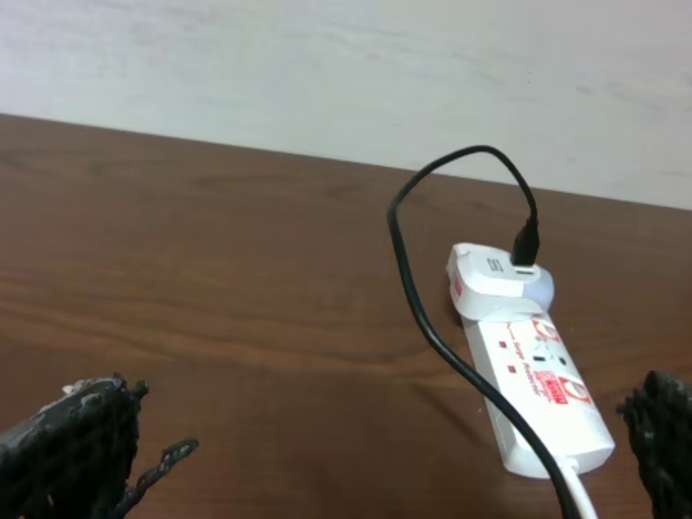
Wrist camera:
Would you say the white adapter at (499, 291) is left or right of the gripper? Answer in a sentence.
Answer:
To center on the white adapter at (499, 291), the arm must translate right.
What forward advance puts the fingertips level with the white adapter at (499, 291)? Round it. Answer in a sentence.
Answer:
The forward distance from the fingertips along the gripper's axis to the white adapter at (499, 291) is 9 inches.
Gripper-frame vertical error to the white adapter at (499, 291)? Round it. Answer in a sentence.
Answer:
The gripper's vertical error to the white adapter at (499, 291), expressed in its own frame, is 4 inches down.
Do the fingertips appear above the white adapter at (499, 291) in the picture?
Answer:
No.
